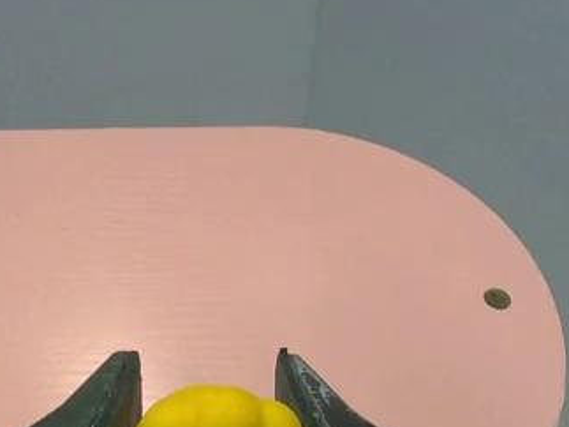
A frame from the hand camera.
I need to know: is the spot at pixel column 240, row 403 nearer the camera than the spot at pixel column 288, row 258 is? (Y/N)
Y
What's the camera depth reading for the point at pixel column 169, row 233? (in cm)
24cm
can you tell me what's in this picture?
a pinkish tabletop with a small hole near its edge, a plain grey background, and a rounded yellow object between two dark gripper fingers at the bottom.
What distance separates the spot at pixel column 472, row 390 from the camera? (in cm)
19cm
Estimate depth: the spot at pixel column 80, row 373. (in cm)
19cm
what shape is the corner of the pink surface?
it's rounded, with a wide smooth curve.
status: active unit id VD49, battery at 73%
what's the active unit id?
it's VD49
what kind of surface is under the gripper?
it's a smooth, slightly shiny pinkish tabletop.
